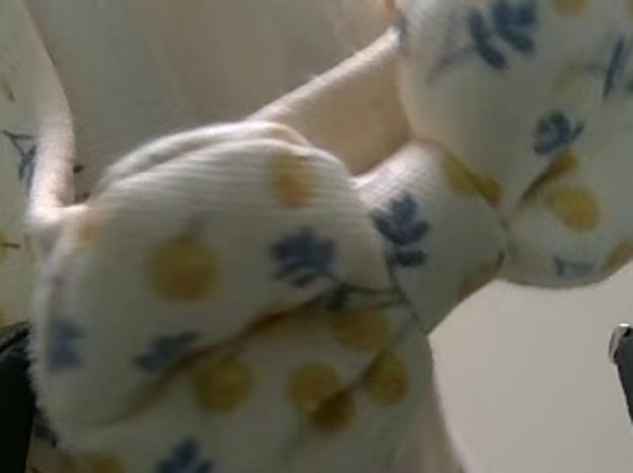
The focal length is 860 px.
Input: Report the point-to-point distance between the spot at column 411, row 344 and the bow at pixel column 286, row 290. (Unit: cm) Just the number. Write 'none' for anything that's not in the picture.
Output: 1.6
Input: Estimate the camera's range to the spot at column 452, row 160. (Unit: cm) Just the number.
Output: 7.7
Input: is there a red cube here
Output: nope
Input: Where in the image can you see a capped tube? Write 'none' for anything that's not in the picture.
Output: none
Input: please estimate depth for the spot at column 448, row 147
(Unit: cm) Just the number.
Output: 7.7
